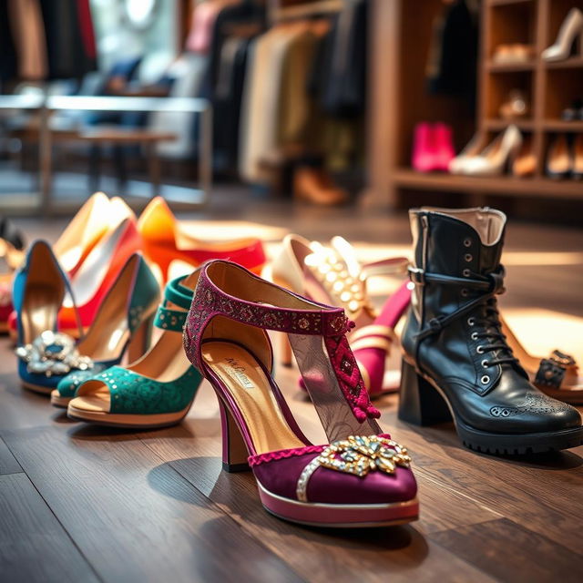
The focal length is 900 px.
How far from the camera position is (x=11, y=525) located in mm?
921

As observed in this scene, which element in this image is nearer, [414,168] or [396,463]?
[396,463]

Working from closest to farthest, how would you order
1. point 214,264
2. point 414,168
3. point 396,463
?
point 396,463 → point 214,264 → point 414,168

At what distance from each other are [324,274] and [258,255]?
0.20m

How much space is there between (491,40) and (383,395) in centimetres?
345

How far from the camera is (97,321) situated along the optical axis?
1528 millimetres

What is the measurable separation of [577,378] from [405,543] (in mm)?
606

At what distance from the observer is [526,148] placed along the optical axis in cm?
441

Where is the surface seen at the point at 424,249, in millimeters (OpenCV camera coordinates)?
(182, -58, 1229)

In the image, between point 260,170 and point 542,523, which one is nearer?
point 542,523

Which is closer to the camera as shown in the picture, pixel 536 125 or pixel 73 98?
pixel 536 125

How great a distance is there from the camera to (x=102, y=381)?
4.00ft

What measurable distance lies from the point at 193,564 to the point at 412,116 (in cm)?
458

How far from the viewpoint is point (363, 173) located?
6.37 meters

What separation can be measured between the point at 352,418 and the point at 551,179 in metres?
3.40

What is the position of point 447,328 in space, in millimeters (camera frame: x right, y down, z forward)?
(210, 50, 1207)

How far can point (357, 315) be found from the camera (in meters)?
1.48

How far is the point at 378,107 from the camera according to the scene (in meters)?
5.20

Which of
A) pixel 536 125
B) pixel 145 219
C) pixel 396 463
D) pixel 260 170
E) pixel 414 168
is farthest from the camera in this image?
pixel 260 170

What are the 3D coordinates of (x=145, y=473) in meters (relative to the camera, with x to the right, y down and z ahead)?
(-0.18, 0.22, 1.08)

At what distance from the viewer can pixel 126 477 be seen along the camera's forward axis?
107 cm

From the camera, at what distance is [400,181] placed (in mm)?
5047

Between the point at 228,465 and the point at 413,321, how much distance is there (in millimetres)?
350
